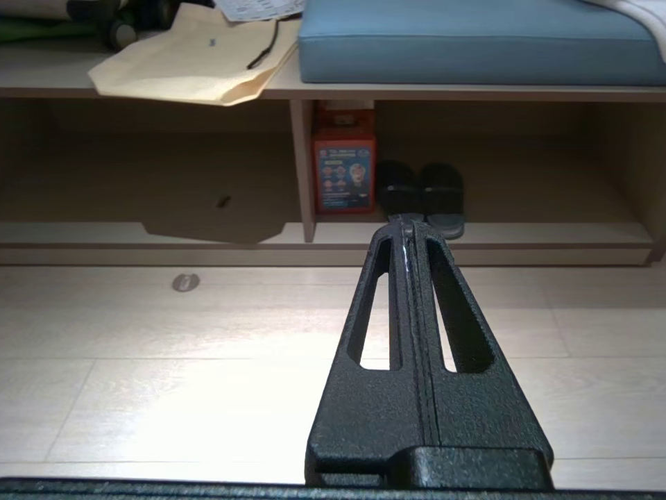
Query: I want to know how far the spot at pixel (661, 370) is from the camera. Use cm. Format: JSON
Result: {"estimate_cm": 81.2}
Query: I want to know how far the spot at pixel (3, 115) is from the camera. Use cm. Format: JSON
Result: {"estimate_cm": 118.0}
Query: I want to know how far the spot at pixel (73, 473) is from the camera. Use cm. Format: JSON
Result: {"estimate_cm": 71.9}
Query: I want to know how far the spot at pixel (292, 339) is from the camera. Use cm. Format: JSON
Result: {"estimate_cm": 90.5}
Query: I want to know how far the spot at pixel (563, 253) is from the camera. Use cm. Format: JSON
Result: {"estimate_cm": 99.1}
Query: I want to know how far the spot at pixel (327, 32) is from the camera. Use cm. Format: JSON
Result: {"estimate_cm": 74.3}
